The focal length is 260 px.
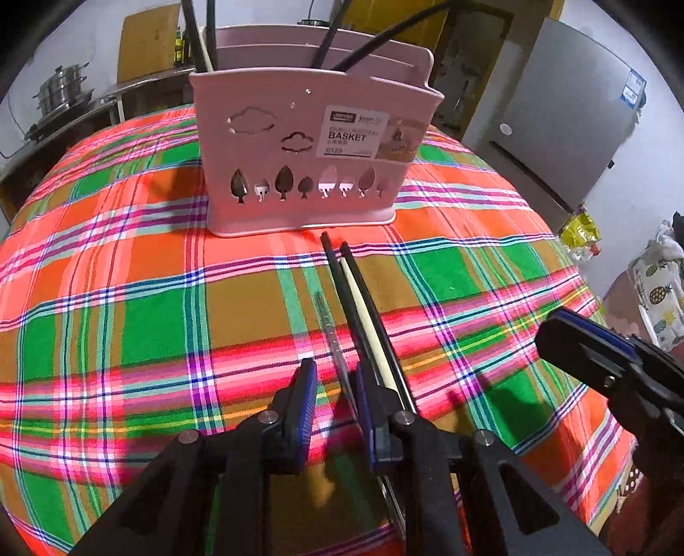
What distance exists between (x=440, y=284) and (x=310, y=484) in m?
0.148

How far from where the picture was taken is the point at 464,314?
0.163 m

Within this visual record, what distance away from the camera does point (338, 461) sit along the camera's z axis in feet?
0.340

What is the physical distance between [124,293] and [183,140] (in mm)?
200

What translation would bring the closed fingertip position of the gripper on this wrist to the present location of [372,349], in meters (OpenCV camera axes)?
(0.018, -0.009, 0.002)

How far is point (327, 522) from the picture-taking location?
8.6 cm

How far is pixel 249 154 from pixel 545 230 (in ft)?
1.142

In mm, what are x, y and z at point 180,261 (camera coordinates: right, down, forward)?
(-100, -23, 143)

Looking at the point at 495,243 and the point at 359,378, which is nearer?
the point at 359,378

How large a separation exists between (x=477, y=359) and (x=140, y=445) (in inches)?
7.68

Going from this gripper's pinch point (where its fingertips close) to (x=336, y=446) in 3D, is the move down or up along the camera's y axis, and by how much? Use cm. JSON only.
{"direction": "down", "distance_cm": 3.3}

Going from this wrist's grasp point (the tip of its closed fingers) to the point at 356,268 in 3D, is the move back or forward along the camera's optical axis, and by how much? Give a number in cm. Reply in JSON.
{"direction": "forward", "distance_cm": 3.4}

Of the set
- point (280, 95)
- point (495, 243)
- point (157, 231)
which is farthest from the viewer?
point (495, 243)

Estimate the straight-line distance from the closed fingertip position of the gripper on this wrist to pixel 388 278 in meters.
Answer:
0.068

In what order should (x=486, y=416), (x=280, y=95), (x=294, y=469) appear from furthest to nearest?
(x=486, y=416) > (x=280, y=95) > (x=294, y=469)

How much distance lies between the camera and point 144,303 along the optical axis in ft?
0.405

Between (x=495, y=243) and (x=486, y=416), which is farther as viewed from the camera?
(x=495, y=243)

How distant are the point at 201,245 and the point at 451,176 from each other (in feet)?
0.913

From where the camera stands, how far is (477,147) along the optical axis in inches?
89.79

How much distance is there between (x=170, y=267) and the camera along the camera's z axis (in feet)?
0.457

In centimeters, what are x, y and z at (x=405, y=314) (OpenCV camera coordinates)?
(4.0, 0.9, 15.4)

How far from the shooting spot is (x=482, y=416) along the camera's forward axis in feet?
0.410

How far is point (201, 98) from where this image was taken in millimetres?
86

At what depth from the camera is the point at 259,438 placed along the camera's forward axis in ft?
0.219

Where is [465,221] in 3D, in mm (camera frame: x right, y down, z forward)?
(120, -73, 221)

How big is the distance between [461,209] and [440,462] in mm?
240

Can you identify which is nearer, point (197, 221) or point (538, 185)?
point (197, 221)
